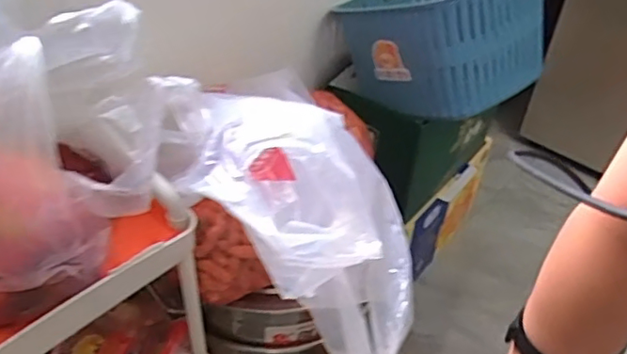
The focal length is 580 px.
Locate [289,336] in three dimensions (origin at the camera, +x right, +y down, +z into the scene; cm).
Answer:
(-3.1, 19.7, 70.5)

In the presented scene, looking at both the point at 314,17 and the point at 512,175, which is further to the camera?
the point at 512,175

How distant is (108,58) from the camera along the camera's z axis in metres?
0.425

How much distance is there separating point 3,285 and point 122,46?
192 millimetres

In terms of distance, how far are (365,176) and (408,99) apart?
30.9 centimetres

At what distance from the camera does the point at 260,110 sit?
1.570 feet

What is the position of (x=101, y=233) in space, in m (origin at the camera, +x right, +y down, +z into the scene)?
(-0.181, 0.048, 0.484)

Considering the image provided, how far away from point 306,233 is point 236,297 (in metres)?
0.247

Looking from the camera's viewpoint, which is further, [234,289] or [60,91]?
[234,289]

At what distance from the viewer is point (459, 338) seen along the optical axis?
1084 millimetres

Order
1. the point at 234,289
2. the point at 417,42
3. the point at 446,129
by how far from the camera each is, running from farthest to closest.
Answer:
the point at 446,129 → the point at 417,42 → the point at 234,289

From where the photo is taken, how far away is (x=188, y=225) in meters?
0.510

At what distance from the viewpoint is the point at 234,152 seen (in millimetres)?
425

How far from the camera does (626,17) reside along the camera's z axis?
1.315 meters

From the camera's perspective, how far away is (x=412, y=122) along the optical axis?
2.858 ft

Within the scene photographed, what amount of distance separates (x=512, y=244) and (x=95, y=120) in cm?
101.9

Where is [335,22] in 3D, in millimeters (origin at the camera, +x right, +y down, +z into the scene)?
(32, -246, 943)

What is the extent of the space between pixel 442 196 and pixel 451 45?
0.340 meters

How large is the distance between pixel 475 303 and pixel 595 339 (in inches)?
29.45

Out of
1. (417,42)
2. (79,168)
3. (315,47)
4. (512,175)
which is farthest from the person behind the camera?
(512,175)

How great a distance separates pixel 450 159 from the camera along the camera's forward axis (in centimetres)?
97.0

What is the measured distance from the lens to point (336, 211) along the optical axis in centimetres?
47.0

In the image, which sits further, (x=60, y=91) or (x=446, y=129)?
(x=446, y=129)
